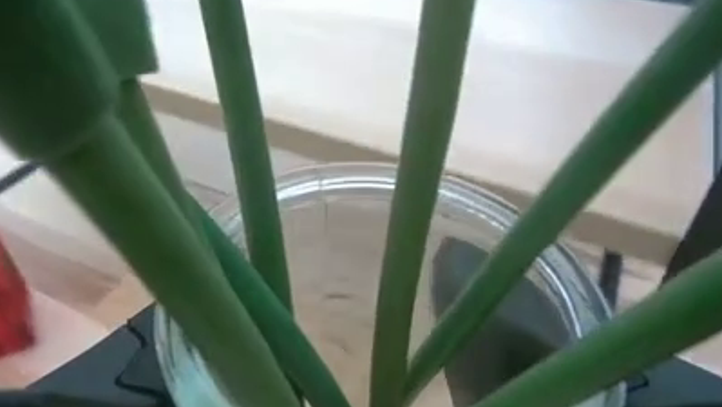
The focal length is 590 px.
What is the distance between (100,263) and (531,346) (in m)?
0.33

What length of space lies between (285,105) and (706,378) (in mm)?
177

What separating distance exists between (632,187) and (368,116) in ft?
0.29

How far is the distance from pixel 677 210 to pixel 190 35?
210mm

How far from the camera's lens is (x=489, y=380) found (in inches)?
3.53

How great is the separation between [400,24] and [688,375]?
0.25m

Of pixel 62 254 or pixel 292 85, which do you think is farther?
pixel 62 254

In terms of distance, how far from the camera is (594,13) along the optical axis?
0.31 metres

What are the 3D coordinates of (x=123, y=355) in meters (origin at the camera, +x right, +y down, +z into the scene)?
(-0.027, 0.017, 0.064)

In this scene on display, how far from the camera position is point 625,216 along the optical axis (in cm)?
18.0

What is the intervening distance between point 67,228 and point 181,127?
138 mm

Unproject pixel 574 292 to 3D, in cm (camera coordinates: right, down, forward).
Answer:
(2.7, 1.1, 8.1)

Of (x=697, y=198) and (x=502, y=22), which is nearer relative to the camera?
(x=697, y=198)

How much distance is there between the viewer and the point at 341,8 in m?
0.30

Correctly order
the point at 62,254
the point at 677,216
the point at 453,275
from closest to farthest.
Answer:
the point at 453,275 < the point at 677,216 < the point at 62,254

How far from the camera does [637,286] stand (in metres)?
0.36

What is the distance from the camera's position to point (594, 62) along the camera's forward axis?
0.858 ft

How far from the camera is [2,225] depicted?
1.221 feet

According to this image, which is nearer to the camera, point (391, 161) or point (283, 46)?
point (391, 161)

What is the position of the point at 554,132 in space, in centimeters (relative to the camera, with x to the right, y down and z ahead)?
(6.7, -2.5, 21.5)

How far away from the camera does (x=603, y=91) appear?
241 millimetres

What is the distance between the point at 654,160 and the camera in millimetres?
204

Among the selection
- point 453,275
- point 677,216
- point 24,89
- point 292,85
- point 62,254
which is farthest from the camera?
point 62,254
